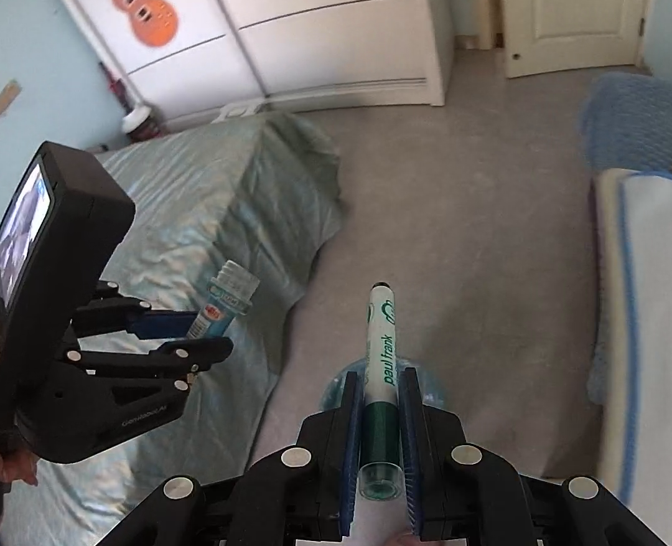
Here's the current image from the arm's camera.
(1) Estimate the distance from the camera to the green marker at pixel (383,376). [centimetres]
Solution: 12.2
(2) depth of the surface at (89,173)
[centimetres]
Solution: 10.6
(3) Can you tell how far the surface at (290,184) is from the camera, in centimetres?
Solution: 97.5
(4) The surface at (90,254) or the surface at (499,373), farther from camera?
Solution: surface at (499,373)
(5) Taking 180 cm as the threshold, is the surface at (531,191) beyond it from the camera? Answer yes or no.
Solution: No.
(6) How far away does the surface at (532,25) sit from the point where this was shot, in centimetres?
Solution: 118.2
